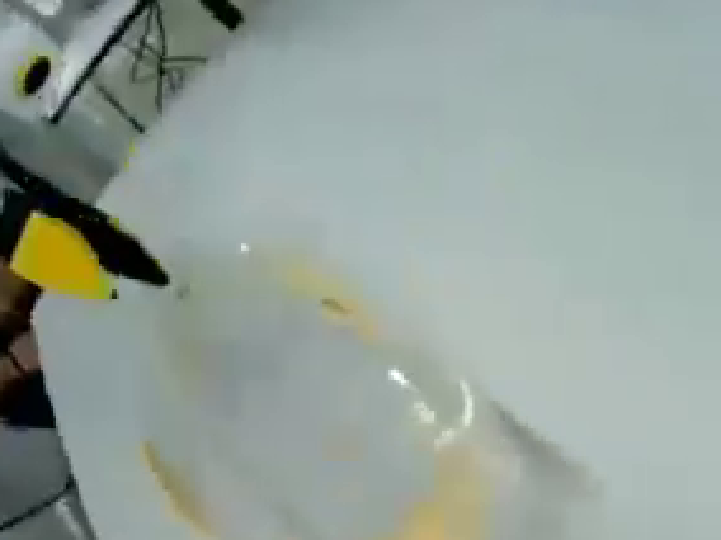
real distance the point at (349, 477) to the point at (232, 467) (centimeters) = 8.8
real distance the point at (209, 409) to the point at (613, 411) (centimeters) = 25.2
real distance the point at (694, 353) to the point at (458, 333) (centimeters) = 11.5
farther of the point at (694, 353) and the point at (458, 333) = point at (458, 333)
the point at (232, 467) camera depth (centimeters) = 30.3
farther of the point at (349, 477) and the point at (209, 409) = point at (209, 409)
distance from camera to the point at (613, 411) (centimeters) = 19.9
